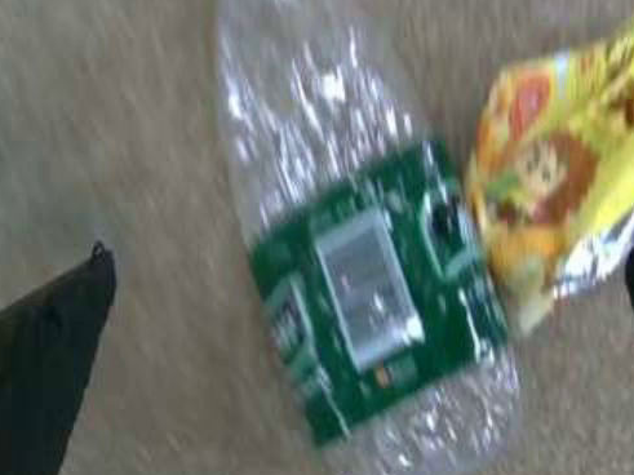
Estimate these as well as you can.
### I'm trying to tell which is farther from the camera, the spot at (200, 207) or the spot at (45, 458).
The spot at (200, 207)

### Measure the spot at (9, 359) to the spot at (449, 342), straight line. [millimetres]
190 mm

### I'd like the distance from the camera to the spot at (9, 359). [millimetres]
91 mm

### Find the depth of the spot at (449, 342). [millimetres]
252 mm

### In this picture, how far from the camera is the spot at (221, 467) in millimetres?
266 mm

